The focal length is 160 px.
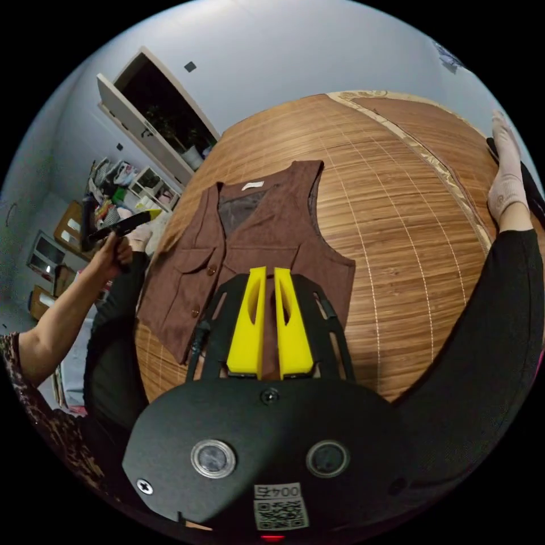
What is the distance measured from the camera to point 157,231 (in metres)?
0.753

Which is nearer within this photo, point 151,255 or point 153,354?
point 153,354

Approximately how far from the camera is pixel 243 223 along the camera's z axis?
0.338 m

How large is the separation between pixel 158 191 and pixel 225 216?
287.5cm

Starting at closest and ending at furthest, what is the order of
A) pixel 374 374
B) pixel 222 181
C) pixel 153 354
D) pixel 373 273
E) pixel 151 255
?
pixel 374 374
pixel 373 273
pixel 153 354
pixel 222 181
pixel 151 255

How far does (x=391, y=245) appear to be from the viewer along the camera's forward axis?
205mm

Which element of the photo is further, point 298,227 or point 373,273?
point 298,227

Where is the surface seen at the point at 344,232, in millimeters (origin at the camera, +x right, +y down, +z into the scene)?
(122, -74, 248)

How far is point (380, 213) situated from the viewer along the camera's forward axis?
0.231 metres

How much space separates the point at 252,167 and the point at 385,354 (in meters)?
0.609

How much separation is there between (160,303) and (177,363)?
0.171 meters

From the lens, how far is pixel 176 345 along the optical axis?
285 millimetres

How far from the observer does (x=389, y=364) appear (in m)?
0.154

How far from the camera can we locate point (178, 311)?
0.317 meters

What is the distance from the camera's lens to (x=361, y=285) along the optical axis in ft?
0.677

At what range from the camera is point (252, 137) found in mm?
641

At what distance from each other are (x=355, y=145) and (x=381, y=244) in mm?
346

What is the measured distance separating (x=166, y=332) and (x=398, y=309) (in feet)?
1.493

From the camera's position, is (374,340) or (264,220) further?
(264,220)

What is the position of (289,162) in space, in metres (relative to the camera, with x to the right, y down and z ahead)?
(0.047, -0.339, 0.400)

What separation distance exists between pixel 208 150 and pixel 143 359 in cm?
407.3

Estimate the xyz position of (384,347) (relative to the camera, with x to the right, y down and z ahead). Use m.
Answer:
(0.146, 0.093, 0.166)

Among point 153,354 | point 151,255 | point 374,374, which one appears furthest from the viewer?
point 151,255
